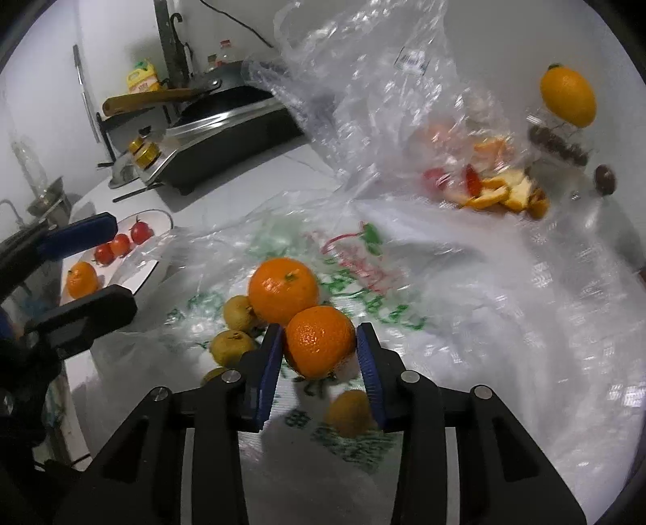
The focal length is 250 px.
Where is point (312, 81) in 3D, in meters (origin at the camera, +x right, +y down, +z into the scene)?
(-0.007, -0.201, 0.221)

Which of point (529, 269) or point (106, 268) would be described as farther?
point (106, 268)

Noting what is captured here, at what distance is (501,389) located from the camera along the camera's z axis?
105mm

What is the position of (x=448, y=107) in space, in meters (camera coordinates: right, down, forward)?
(0.126, -0.153, 0.184)

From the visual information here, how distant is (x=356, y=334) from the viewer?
11.7 centimetres

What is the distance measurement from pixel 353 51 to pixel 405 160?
13.0cm

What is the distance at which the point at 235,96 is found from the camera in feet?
1.20

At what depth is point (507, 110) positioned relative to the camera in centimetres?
21.3

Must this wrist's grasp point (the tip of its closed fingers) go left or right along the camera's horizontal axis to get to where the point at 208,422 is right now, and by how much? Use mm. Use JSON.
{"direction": "left", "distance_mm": 32}

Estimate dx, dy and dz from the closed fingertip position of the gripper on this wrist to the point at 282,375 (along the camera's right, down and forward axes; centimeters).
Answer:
(-2.4, 3.2, 1.2)

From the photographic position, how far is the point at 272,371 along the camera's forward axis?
88 millimetres

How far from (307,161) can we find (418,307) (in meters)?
0.28

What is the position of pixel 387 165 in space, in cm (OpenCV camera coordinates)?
(6.7, -9.7, 22.5)

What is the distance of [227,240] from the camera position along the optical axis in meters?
0.20

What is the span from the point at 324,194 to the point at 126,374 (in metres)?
0.22

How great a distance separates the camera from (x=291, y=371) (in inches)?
5.62

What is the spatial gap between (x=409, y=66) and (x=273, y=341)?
0.882 ft

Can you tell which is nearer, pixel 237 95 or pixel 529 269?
pixel 529 269

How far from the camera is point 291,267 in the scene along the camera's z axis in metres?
0.15

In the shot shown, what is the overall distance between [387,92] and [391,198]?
0.14 meters

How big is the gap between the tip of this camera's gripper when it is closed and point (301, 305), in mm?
21

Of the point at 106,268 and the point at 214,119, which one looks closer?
the point at 106,268

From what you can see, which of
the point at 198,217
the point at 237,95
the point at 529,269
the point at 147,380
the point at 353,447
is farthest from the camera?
the point at 237,95

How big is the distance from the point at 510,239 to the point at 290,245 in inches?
8.28

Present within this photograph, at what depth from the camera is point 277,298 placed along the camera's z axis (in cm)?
14.0

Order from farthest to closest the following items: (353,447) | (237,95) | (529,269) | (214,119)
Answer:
(237,95), (214,119), (529,269), (353,447)

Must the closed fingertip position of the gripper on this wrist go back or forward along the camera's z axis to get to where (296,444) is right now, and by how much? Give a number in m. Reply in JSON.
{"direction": "back", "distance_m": 0.019}
